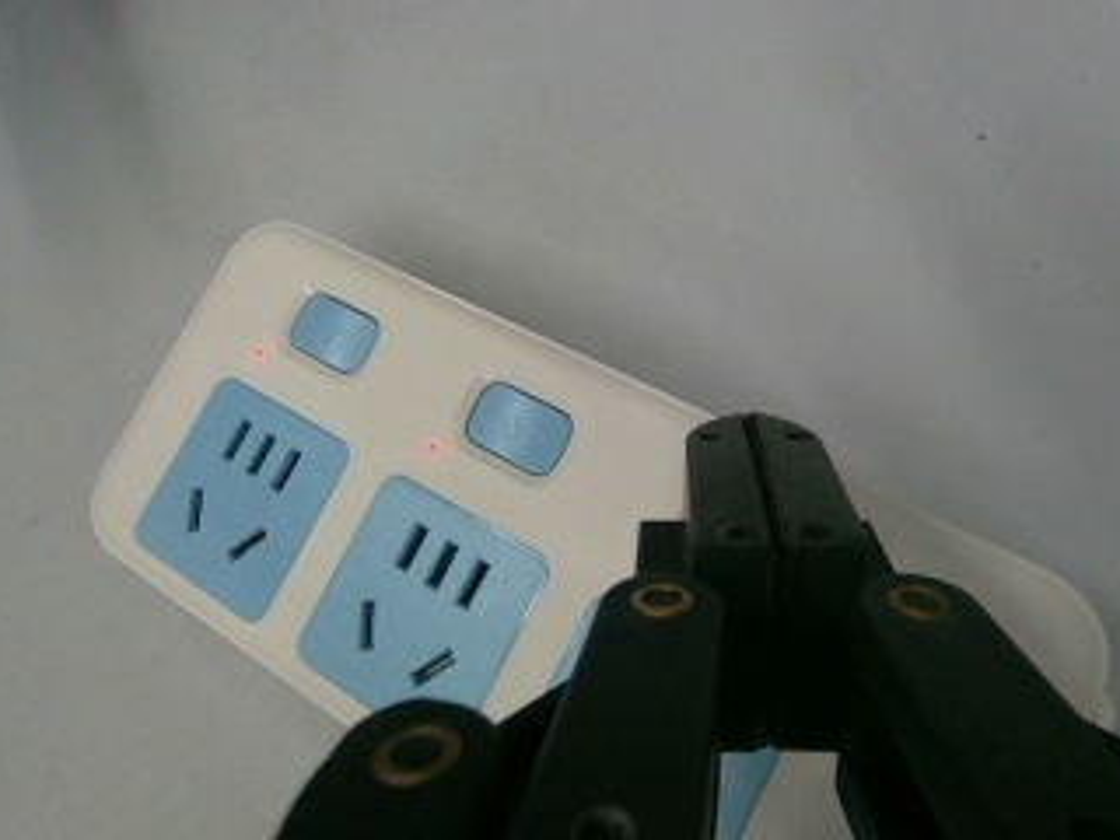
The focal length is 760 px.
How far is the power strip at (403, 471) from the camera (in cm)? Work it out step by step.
True span ~ 6.9 cm
Edge pixels: (285, 676), (494, 316)
Span in pixels = sqrt((494 - 285)**2 + (676 - 316)**2) = 416 px
Depth = focal length * true span / span in pixels = 760 * 6.9 / 416 = 12.6 cm
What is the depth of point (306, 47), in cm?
19.5
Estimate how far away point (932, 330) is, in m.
0.14
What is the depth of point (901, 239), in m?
0.15
